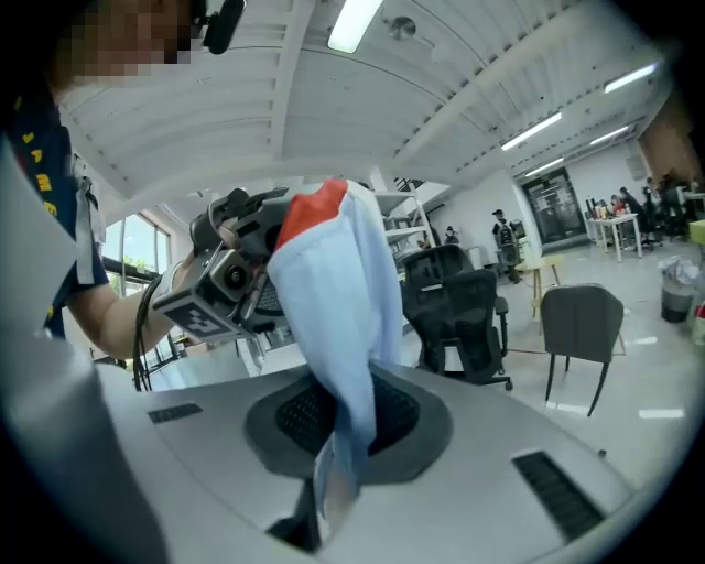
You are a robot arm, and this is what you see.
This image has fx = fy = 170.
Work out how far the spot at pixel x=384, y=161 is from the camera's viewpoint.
245.9 cm.
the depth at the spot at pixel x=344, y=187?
It's roughly 10.6 cm from the lens.
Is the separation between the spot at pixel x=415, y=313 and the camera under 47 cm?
no
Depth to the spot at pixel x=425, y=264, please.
Depth: 69.2 cm.
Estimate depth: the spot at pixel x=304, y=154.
Approximately 193.1 cm.
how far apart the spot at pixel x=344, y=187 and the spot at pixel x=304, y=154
I get 253.5 cm.
